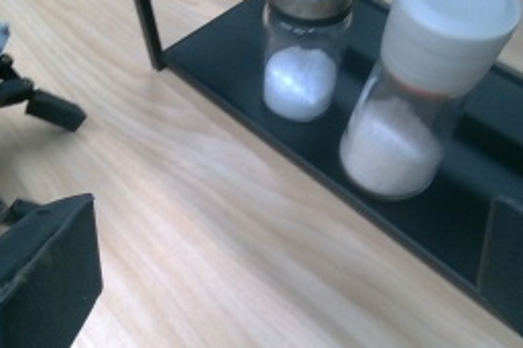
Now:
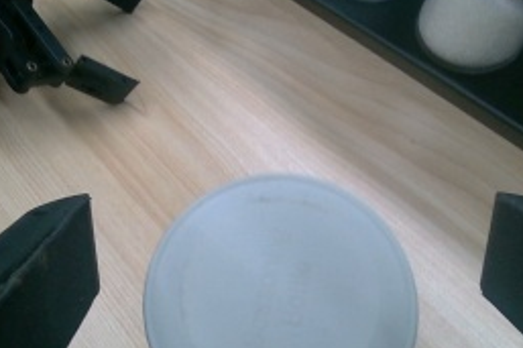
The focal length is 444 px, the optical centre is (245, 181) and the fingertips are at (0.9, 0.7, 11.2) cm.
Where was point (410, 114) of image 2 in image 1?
[335, 238]
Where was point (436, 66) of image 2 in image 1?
[358, 192]
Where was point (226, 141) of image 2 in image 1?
[161, 272]
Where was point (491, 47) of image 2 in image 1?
[403, 182]
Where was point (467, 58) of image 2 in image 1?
[382, 189]
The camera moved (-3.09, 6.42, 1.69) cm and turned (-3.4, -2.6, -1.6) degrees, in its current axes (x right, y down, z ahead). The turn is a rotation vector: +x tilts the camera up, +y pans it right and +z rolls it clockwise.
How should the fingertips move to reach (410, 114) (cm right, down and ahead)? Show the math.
In image 1: (335, 238)
Lens distortion: small
With the camera's turn undone = (335, 238) rotated by (3.4, 2.6, 1.6) degrees = (354, 215)
Shift in y = 215 - 114 = 101 px
Pixels from centre = 215 - 181 = 34 px
Depth = (focal length × move down - pixels from centre × move ahead) / shift = (444 × 6.42 - 34 × 1.69) / 101 = (2850.48 - 57.46) / 101 = 2793.02 / 101 = 27.7 cm
Right of the camera = (x - centre x) × depth / focal length = (410 - 245) × 27.7 / 444 = 10.3 cm
Down from the camera = (y - centre y) × depth / focal length = (114 - 181) × 27.7 / 444 = -4.2 cm
Offset = (right, down, depth) - fingertips = (10.3, -4.2, 27.7) - (0.9, 0.7, 11.2) = (9.4, -4.9, 16.5) cm
If I closed now, would that point be between the fingertips? no
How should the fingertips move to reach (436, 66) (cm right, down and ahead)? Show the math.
In image 1: (358, 192)
Lens distortion: small
With the camera's turn undone = (358, 192) rotated by (3.4, 2.6, 1.6) degrees = (380, 169)
Shift in y = 169 - 66 = 103 px
Pixels from centre = 169 - 181 = -12 px
Depth = (focal length × move down - pixels from centre × move ahead) / shift = (444 × 6.42 - (-12) × 1.69) / 103 = (2850.48 - (-20.28)) / 103 = 2870.76 / 103 = 27.9 cm
Right of the camera = (x - centre x) × depth / focal length = (436 - 245) × 27.9 / 444 = 12.0 cm
Down from the camera = (y - centre y) × depth / focal length = (66 - 181) × 27.9 / 444 = -7.2 cm
Offset = (right, down, depth) - fingertips = (12.0, -7.2, 27.9) - (0.9, 0.7, 11.2) = (11.1, -7.9, 16.7) cm
If I closed now, would that point be between the fingertips? no
